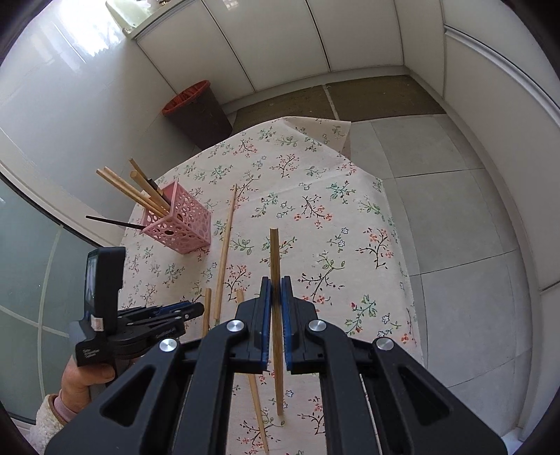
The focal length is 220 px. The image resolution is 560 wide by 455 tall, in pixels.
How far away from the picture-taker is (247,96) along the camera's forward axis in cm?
99.4

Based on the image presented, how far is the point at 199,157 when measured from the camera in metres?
0.468

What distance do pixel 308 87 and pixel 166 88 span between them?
0.753m

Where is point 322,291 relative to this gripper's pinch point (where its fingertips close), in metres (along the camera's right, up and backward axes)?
(0.055, -0.035, -0.121)

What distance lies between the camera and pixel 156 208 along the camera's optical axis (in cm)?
31.5

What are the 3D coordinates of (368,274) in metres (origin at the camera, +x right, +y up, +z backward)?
(0.110, -0.051, -0.237)

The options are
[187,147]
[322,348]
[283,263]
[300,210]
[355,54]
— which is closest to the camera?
[322,348]

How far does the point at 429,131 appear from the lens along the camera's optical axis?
0.583 m

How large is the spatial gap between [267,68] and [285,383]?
1.154 m

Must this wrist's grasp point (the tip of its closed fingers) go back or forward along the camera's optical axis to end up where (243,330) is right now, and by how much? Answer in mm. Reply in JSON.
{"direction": "back", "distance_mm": 54}

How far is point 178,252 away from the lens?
1.172 ft

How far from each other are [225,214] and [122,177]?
1.897 ft

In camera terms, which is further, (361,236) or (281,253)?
(281,253)

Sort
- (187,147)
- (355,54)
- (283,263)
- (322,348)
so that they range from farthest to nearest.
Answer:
(187,147), (355,54), (283,263), (322,348)

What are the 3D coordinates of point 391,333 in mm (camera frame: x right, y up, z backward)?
(127, -112, -196)

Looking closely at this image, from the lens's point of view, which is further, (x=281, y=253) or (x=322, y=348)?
(x=281, y=253)

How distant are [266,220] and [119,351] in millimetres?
263

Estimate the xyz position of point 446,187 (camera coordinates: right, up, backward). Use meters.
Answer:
(0.505, 0.131, -0.481)

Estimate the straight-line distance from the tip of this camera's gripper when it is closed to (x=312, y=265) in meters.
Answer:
0.148

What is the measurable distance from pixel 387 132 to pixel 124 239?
913 mm

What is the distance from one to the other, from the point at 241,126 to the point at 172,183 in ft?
2.634

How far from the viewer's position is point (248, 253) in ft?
1.028

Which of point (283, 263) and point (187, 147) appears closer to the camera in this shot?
point (283, 263)

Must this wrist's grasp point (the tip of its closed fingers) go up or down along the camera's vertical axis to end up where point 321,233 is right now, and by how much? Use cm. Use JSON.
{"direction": "up", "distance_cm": 3.4}

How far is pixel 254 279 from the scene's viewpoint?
0.290 m

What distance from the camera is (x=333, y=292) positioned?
0.245 m

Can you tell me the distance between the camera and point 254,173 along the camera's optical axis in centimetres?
38.5
